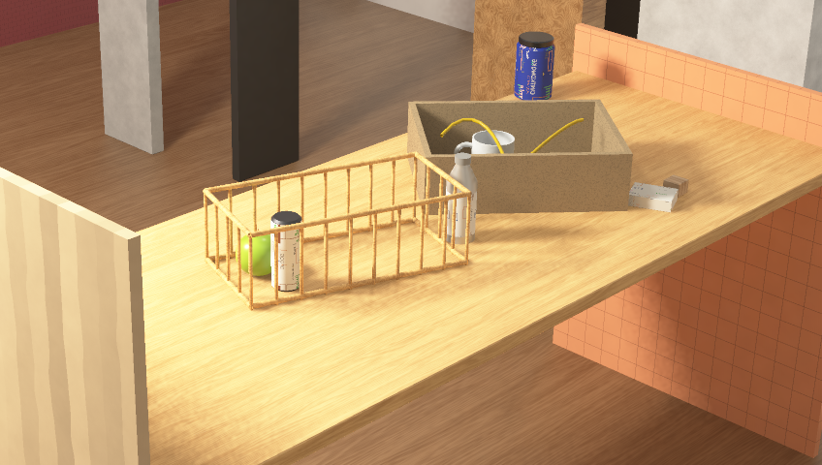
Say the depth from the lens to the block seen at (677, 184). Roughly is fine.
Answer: Measured from the camera, the block seen at (677, 184) is 3.3 m away.
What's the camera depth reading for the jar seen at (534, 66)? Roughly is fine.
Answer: The range from the camera to the jar seen at (534, 66) is 3.8 m.
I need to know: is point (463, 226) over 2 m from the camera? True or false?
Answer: True
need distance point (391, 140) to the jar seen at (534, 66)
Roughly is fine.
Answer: Measured in 3D, the distance from point (391, 140) to the jar seen at (534, 66) is 0.4 m.
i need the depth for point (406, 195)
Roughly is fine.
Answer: The distance between the camera and point (406, 195) comes out to 3.3 m.
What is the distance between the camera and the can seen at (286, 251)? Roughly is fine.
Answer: The can seen at (286, 251) has a depth from the camera of 2.9 m.
